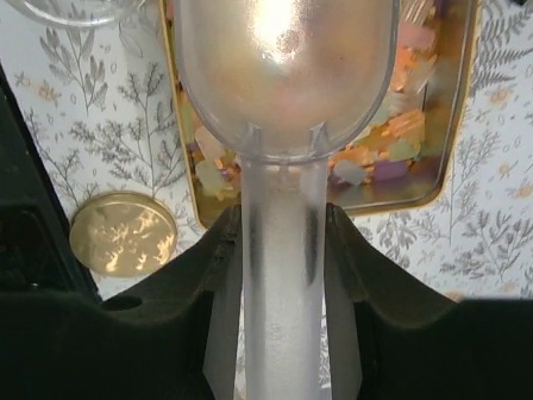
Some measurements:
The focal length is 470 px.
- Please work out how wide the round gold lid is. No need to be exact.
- about 8 centimeters
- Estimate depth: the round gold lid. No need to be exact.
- about 37 centimeters
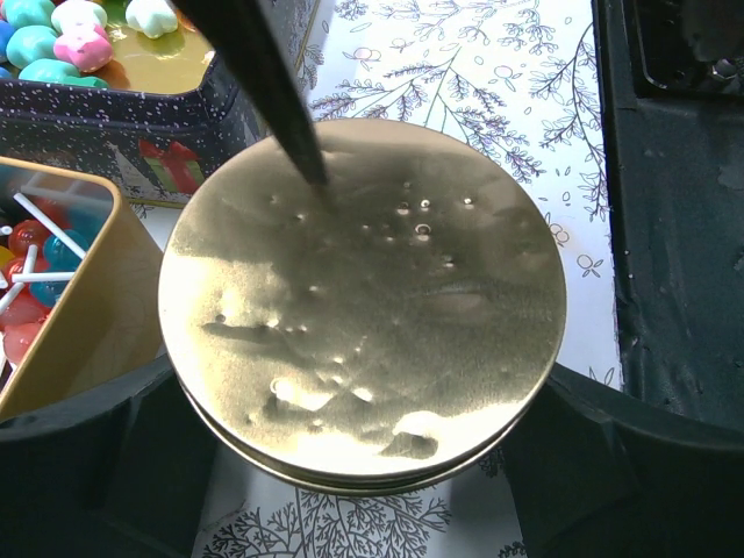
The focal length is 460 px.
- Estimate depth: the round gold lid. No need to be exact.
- about 8 centimeters
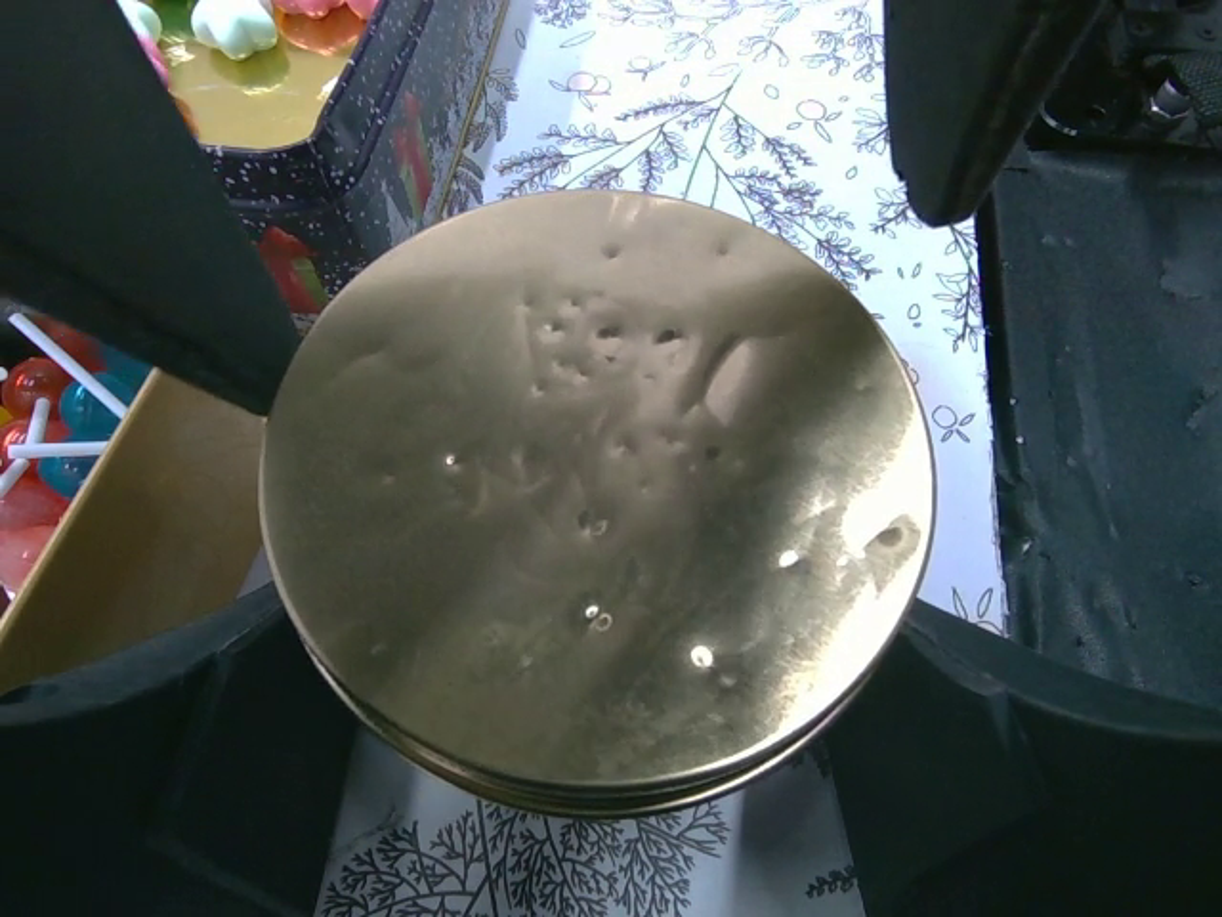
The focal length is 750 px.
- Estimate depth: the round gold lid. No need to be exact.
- about 9 centimeters
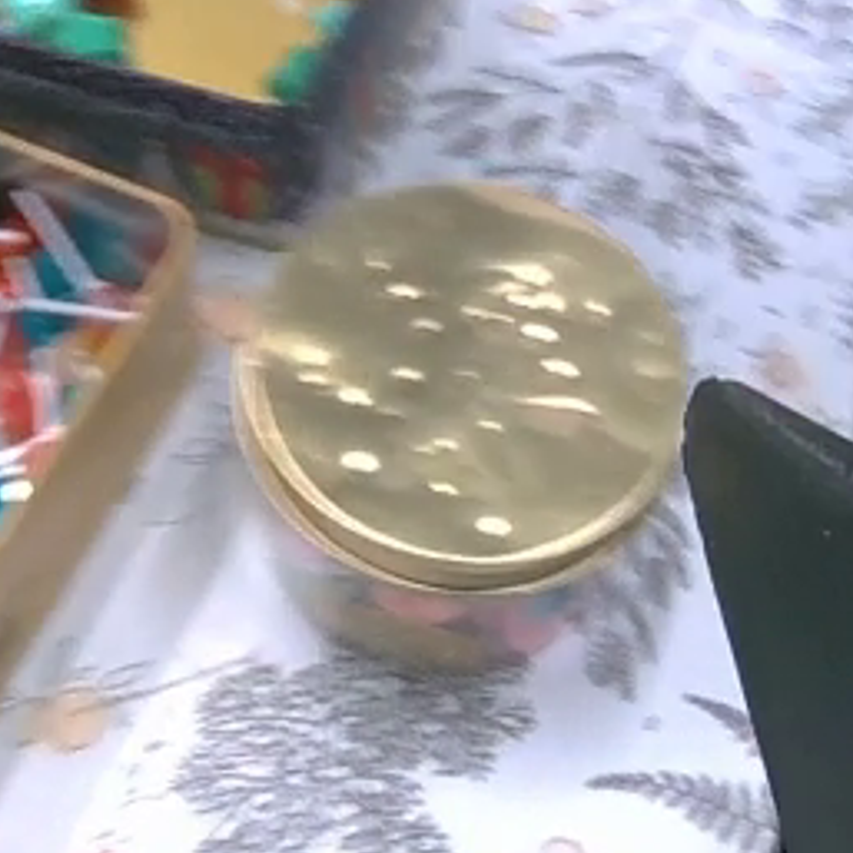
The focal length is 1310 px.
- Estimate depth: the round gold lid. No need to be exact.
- about 24 centimeters
